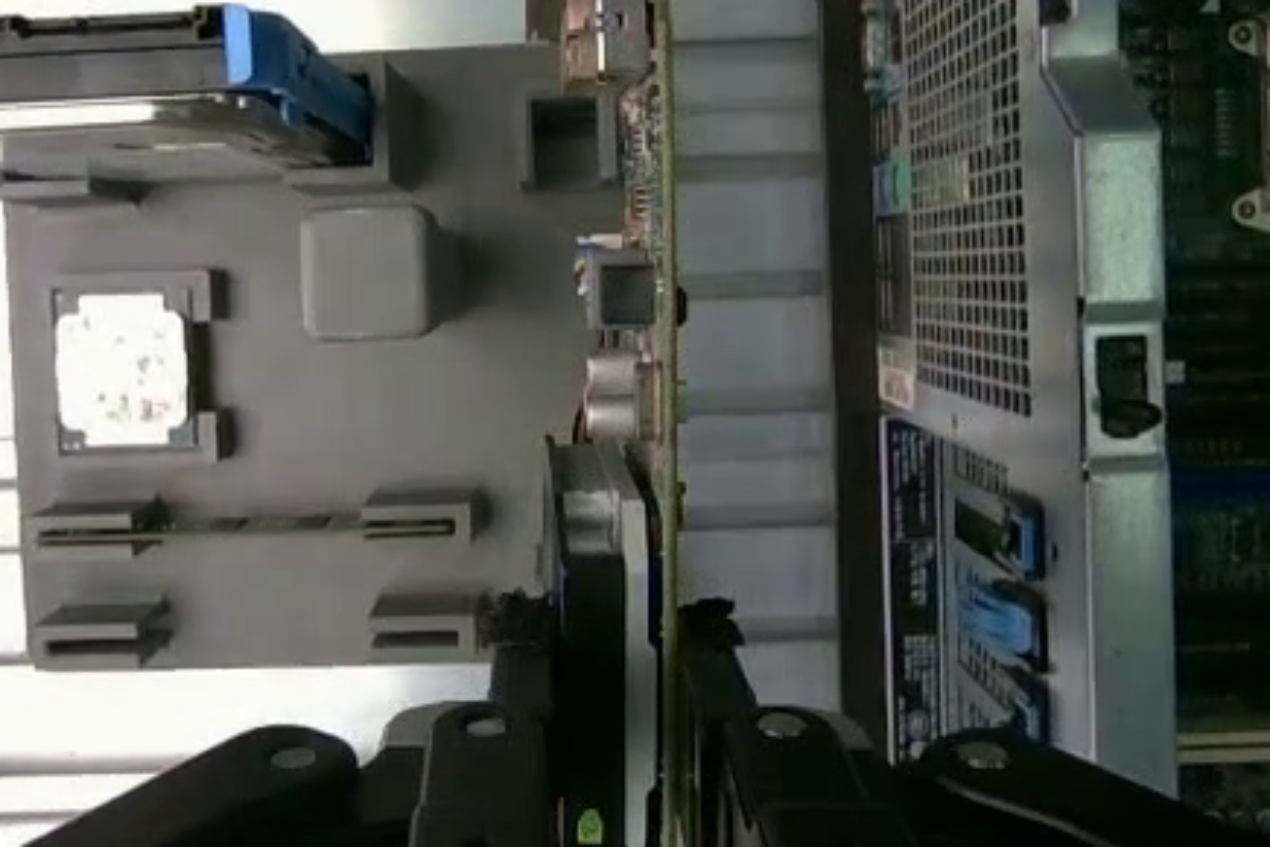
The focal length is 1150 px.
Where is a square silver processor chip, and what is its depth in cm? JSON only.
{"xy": [124, 357], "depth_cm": 37.9}
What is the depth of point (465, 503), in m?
0.371
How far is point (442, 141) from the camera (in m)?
0.391
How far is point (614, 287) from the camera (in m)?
0.155
